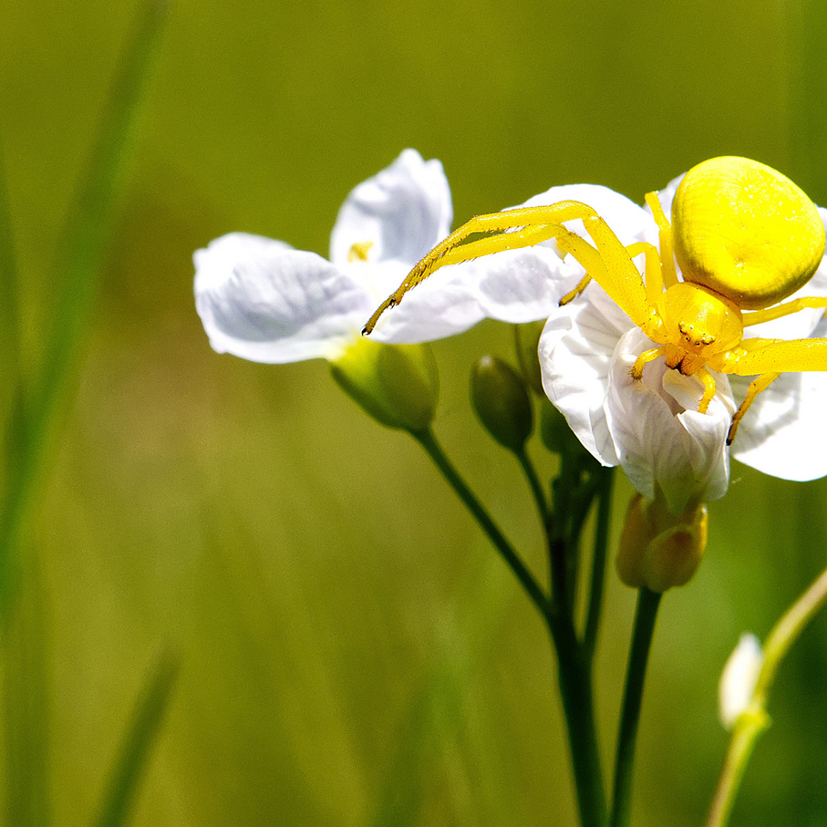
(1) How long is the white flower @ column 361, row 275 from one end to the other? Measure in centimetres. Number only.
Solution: 1.5
